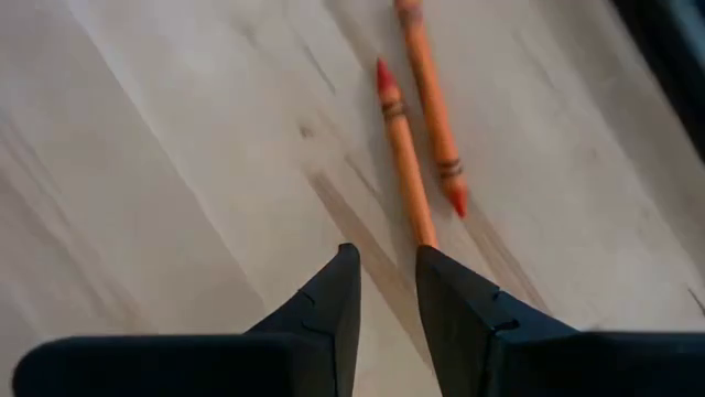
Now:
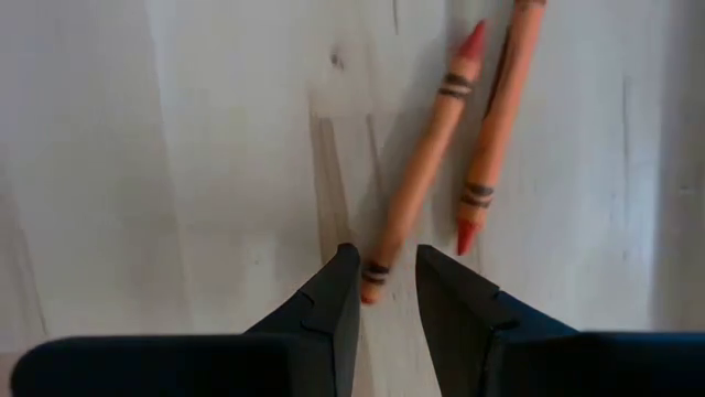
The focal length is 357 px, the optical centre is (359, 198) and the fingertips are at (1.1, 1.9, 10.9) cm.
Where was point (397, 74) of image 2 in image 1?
[349, 120]
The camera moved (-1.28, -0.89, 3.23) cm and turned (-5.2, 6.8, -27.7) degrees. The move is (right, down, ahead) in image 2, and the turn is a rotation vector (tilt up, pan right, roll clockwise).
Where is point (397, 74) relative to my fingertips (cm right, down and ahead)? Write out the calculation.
In image 1: (349, 120)
Lens distortion: small
With the camera's turn undone = (349, 120) rotated by (5.2, -6.8, 27.7) degrees = (354, 80)
Disparity in x = 354 - 397 = -43 px
Pixels from centre = 354 - 359 = -5 px
Depth = (focal length * move right - pixels from centre * move ahead) / disparity = (357 * (-1.28) - (-5) * 3.23) / (-43) = (-456.96 - (-16.15)) / (-43) = -440.81 / (-43) = 10.3 cm
Right of the camera = (x - centre x) * depth / focal length = (397 - 359) * 10.3 / 357 = 1.1 cm
Down from the camera = (y - centre y) * depth / focal length = (74 - 198) * 10.3 / 357 = -3.6 cm
Offset = (right, down, depth) - fingertips = (1.1, -3.6, 10.3) - (1.1, 1.9, 10.9) = (0.0, -5.5, -0.6) cm
Between the fingers? no
